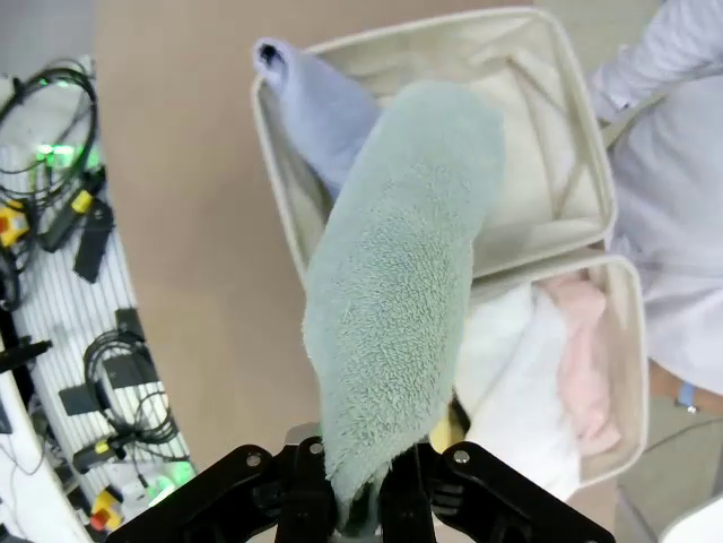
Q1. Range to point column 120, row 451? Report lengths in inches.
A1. 26.7 in

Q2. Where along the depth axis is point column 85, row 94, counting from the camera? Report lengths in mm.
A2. 565 mm

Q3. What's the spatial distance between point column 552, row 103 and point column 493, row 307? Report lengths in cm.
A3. 23.6 cm

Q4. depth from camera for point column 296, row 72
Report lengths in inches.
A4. 9.6 in

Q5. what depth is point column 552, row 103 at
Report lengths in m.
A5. 0.373 m

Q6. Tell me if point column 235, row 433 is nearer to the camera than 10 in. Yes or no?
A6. No

